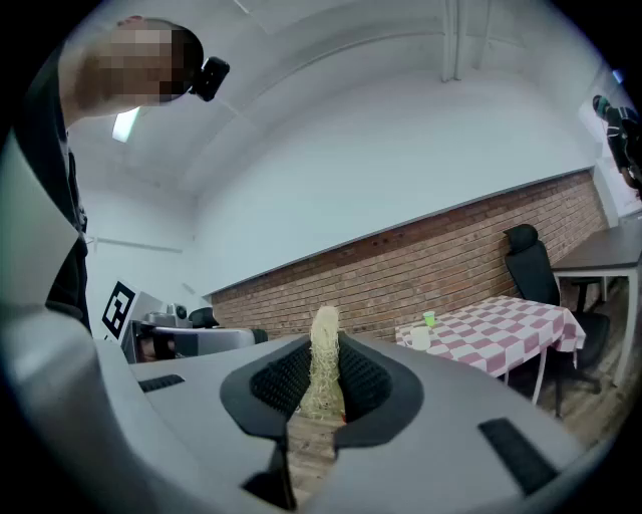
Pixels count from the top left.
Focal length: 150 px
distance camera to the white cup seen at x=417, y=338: 58.8 cm.
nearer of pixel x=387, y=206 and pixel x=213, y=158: Pixel x=387, y=206.
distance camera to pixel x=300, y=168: 128.2 cm.
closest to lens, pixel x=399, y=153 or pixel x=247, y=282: Pixel x=399, y=153.
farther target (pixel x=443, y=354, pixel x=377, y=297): Pixel x=377, y=297.
